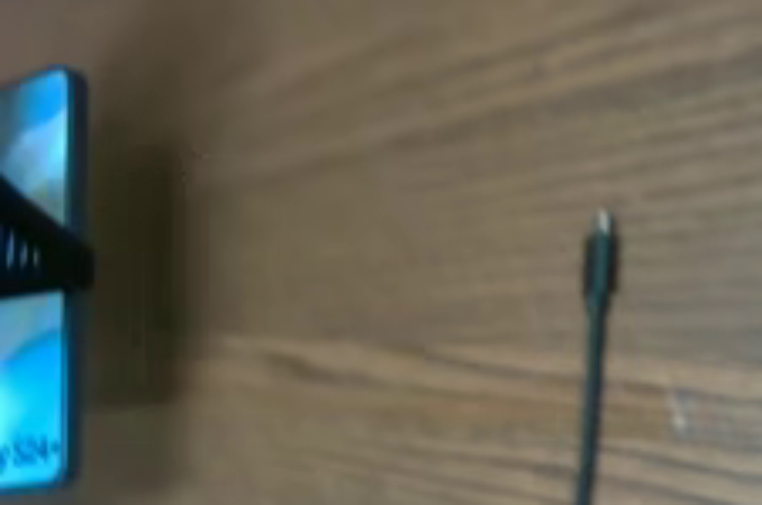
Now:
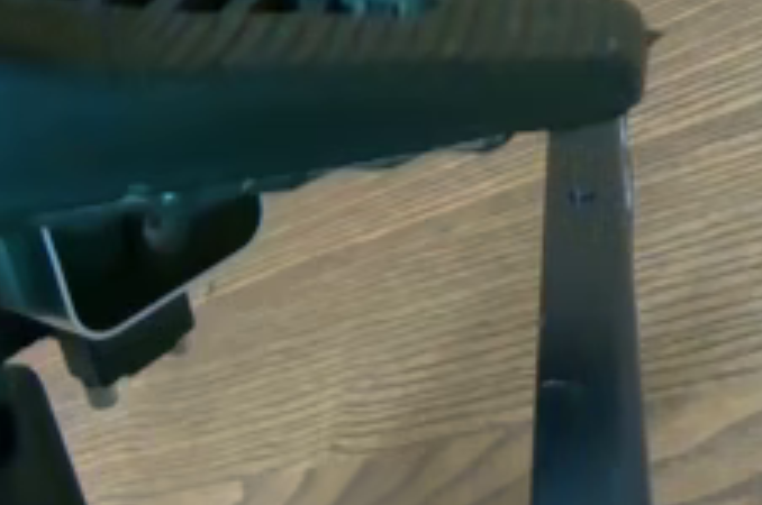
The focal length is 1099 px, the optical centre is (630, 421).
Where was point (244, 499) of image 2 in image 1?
out of view
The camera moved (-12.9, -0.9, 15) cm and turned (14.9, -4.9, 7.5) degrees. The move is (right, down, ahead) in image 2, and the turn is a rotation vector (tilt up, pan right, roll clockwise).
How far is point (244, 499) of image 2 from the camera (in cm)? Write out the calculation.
Match in image 1: out of view, so can't triangulate
Estimated depth ≈ 42.4 cm
